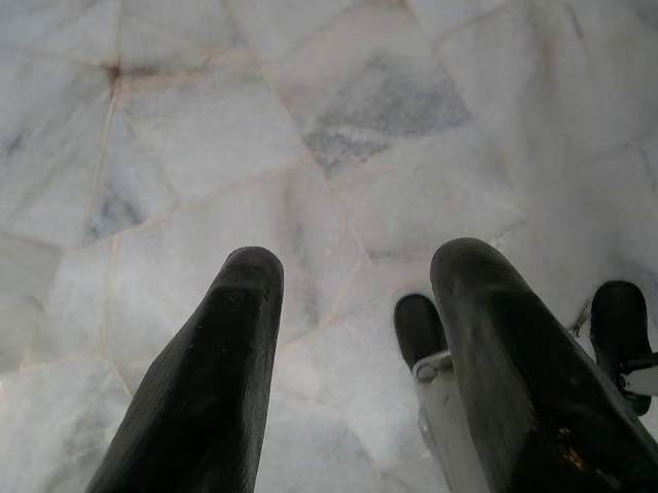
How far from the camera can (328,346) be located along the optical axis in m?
0.663

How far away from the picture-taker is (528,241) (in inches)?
25.29

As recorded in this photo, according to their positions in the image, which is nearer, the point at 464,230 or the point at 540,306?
the point at 540,306

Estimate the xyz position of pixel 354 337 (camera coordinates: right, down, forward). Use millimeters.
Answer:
(35, 145, 660)

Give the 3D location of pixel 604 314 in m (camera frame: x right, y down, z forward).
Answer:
(0.401, 0.103, 0.612)

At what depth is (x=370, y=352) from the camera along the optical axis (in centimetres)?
65.7

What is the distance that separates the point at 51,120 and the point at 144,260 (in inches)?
11.75

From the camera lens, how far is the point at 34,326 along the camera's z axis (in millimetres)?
714

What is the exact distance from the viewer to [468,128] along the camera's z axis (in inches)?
25.80

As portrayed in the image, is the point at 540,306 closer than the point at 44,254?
Yes

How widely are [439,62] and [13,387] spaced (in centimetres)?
90.1

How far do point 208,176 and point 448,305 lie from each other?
25.49 inches

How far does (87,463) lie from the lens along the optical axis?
70.3 centimetres

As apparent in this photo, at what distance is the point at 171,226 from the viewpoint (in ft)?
2.273

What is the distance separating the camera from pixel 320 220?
0.671 meters

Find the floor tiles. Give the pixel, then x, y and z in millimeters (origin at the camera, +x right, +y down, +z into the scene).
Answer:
(339, 134), at (12, -179, 671)

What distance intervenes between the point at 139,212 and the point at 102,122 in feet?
0.555
